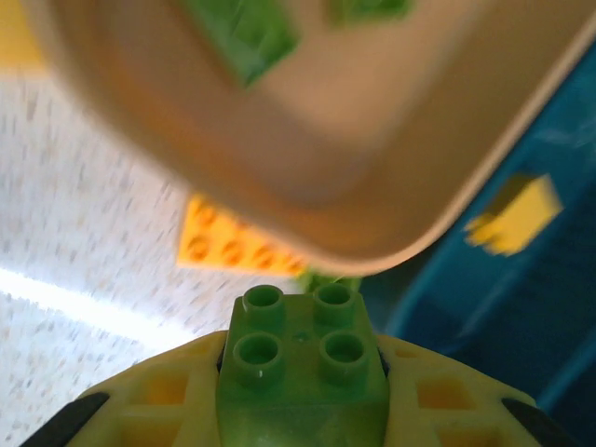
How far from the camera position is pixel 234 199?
0.12 meters

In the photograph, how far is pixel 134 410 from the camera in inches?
2.23

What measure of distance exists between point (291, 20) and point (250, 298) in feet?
0.45

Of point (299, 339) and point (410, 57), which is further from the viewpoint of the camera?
point (410, 57)

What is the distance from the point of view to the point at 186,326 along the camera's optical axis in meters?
0.20

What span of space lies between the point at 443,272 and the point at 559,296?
0.08 meters

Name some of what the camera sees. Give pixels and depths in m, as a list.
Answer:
- small green studded plastic brick (300, 331): 0.078 m
- green four-stud brick (303, 358): 0.071 m
- yellow-orange tub (391, 215): 0.166 m
- green bricks (247, 37): 0.149 m

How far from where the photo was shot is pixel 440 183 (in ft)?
0.52

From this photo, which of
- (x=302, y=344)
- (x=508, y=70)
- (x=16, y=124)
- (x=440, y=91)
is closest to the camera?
(x=302, y=344)

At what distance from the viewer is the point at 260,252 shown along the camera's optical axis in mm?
175

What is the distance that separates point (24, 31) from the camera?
0.429ft

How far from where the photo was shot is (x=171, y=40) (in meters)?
0.15

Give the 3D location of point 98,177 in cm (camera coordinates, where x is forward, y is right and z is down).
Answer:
(15.6, -8.7, -2.0)

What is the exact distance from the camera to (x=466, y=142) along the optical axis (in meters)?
0.16

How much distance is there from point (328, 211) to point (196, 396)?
0.442 feet

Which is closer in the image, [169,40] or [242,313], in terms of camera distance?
[242,313]

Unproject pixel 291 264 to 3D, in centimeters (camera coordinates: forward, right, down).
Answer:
(18.3, -0.3, 2.1)

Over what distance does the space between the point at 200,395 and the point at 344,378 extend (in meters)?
0.03
